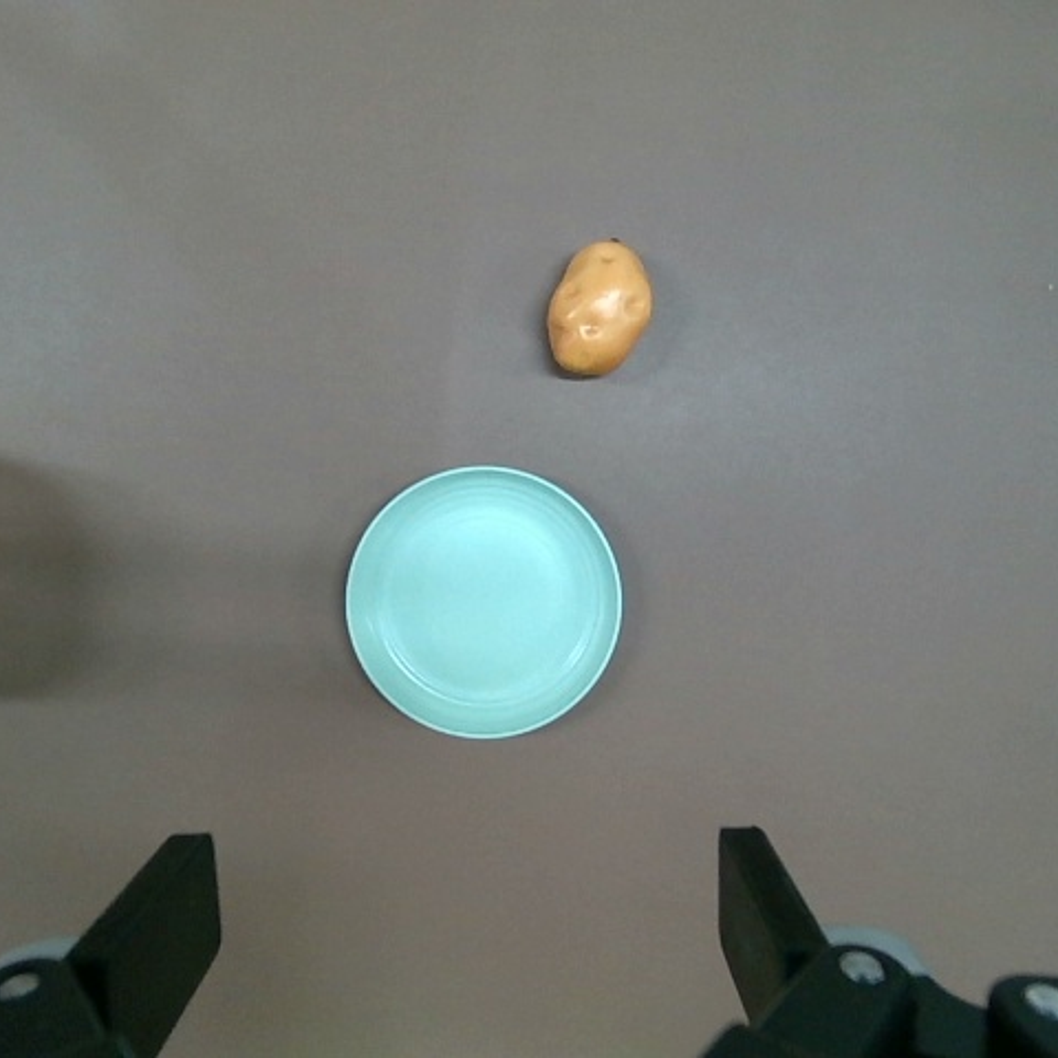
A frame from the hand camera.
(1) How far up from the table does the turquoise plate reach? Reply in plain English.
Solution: As it sits, the turquoise plate is 0.020 meters tall.
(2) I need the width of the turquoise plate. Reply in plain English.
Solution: The turquoise plate is roughly 0.197 meters across.
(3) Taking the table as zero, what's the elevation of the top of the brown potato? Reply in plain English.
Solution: Measured up from the table, the highest point of the brown potato is at 0.050 meters.
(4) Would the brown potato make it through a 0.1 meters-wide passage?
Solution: yes
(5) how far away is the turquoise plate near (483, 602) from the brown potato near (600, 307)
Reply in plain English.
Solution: From the brown potato near (600, 307) to the turquoise plate near (483, 602) it is 0.225 meters.
